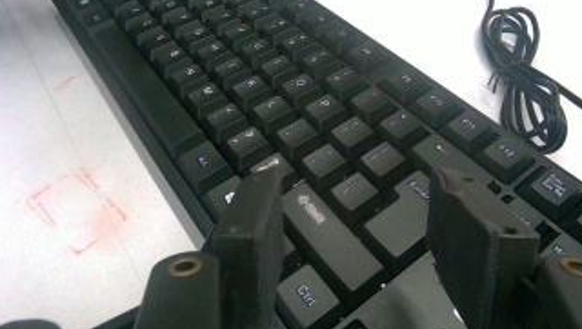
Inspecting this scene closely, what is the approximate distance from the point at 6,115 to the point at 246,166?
14.8 cm

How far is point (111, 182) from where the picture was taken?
18.9cm

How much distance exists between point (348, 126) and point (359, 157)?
1.5 cm

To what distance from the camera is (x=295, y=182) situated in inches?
6.16

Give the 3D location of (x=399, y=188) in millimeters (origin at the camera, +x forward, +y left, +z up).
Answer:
(147, -41, -9)

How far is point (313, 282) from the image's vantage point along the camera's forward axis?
12.9 centimetres

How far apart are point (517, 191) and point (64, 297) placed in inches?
6.99

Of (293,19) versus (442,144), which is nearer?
(442,144)

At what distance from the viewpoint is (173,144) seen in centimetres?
17.5

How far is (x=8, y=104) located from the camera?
0.23m

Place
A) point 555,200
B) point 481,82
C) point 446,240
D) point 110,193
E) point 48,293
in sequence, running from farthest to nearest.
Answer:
point 481,82
point 110,193
point 48,293
point 555,200
point 446,240

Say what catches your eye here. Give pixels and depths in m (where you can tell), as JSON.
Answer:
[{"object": "keyboard", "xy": [237, 77], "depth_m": 0.198}, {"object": "cable coil", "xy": [524, 77]}]

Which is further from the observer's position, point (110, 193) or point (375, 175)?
point (110, 193)

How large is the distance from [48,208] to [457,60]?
22.6cm

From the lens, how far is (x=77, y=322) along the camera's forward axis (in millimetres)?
148

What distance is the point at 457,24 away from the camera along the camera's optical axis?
0.25 metres

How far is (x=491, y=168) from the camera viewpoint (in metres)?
0.15

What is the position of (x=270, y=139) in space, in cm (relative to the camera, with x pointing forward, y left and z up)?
(17.4, 0.9, 1.1)
